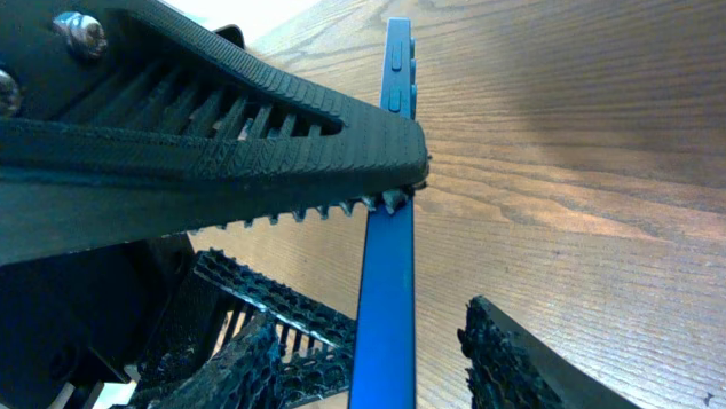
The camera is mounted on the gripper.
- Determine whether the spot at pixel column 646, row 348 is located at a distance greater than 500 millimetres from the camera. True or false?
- False.
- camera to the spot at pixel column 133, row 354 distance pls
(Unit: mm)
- 115 millimetres.
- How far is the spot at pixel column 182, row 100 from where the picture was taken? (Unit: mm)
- 65 millimetres.
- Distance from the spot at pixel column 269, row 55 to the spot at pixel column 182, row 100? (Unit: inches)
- 30.2 inches.
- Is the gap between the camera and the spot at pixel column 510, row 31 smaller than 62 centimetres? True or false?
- True.
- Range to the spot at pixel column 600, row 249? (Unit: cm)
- 23.9 centimetres.
